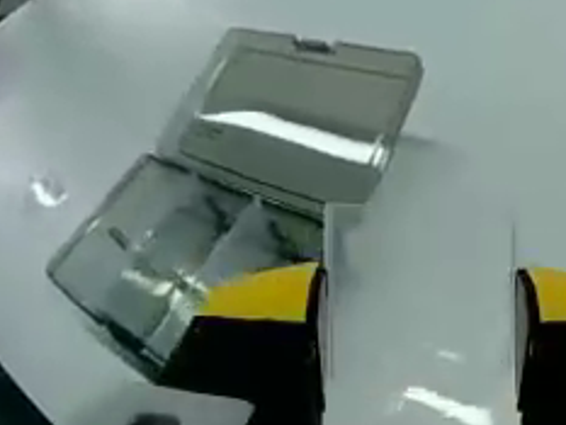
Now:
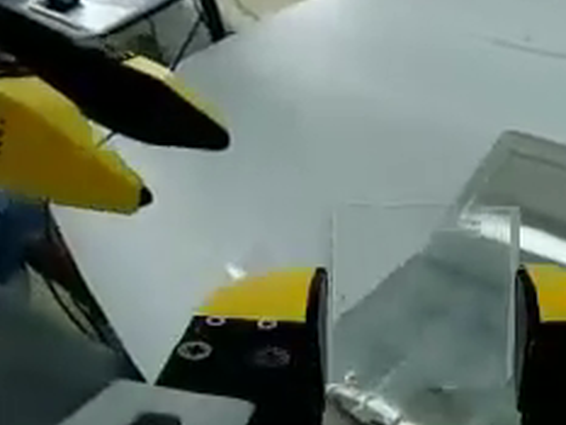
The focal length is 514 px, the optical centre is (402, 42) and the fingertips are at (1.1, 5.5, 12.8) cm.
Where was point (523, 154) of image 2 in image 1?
[245, 48]
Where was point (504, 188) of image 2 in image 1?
[230, 84]
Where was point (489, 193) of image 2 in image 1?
[218, 91]
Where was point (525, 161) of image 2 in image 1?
[247, 55]
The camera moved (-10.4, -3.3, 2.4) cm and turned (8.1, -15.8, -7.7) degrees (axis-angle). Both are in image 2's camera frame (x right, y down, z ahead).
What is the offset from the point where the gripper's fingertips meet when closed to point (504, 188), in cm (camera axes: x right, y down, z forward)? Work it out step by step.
In image 1: (230, 84)
Lens distortion: too large to triangulate
Depth by eye ≈ 34.9 cm
Right of the camera ≈ 7.2 cm
Down from the camera ≈ 10.3 cm
Offset = (right, down, depth) - fingertips = (7.2, 10.3, 34.9) - (1.1, 5.5, 12.8) = (6.1, 4.8, 22.1) cm
Would closing now pinch that exact spot? no
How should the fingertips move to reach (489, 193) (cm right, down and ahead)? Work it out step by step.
In image 1: (218, 91)
Lens distortion: too large to triangulate
Depth by eye ≈ 35.0 cm
Right of the camera ≈ 6.1 cm
Down from the camera ≈ 10.7 cm
Offset = (right, down, depth) - fingertips = (6.1, 10.7, 35.0) - (1.1, 5.5, 12.8) = (5.0, 5.2, 22.2) cm
Would closing now pinch that exact spot? no
